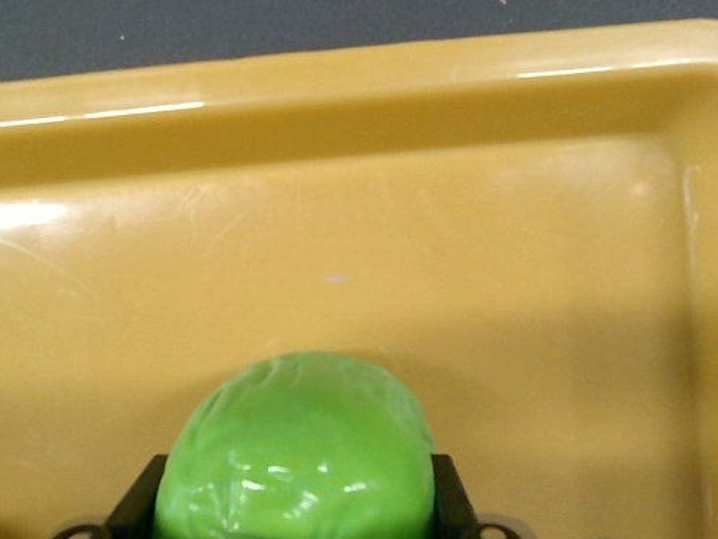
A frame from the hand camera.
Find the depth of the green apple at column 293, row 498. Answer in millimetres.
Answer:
About 106 mm
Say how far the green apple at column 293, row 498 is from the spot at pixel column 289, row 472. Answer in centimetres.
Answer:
About 0.5 cm
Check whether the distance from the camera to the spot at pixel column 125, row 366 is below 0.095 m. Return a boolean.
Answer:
False
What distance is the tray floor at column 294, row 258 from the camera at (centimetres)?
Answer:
About 18.4 cm
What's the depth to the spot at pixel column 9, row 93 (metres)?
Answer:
About 0.157 m
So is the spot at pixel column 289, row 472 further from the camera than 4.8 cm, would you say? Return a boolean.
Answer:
True
